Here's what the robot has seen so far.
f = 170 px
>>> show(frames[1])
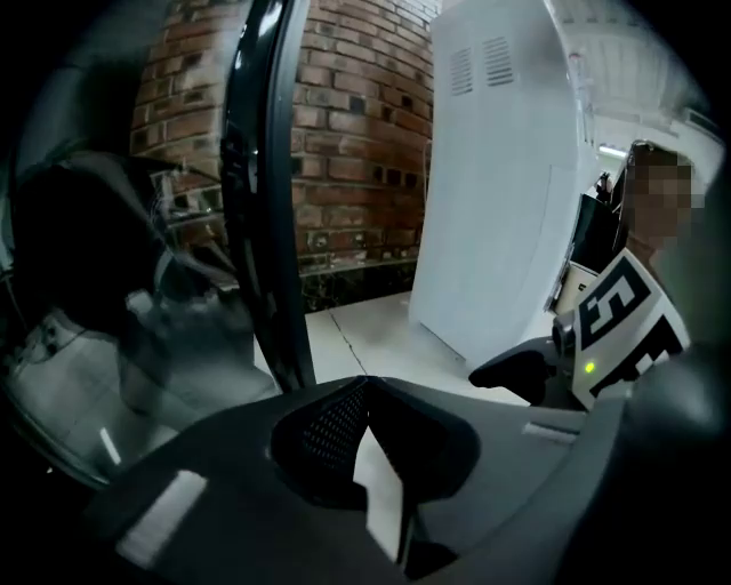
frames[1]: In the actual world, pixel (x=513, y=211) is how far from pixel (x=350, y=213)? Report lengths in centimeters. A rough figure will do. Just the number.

36

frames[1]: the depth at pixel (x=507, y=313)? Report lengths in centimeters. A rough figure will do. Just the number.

24

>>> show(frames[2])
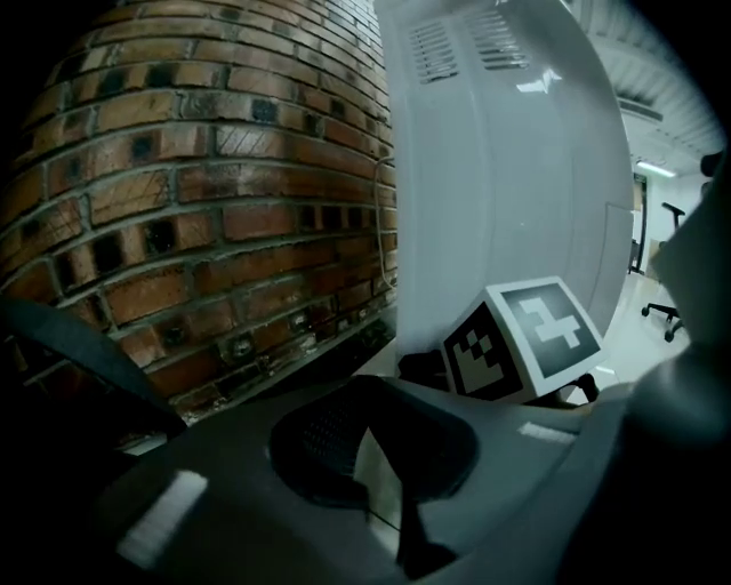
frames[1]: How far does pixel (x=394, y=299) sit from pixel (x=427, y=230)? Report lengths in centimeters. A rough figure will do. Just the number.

27

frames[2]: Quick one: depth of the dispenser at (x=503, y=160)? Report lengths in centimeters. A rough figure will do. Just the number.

12

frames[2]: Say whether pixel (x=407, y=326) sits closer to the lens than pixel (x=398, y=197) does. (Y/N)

N

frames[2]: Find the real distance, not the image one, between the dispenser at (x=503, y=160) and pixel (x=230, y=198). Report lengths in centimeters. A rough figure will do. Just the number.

32

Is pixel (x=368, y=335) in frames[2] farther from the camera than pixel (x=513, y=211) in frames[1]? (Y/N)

Y

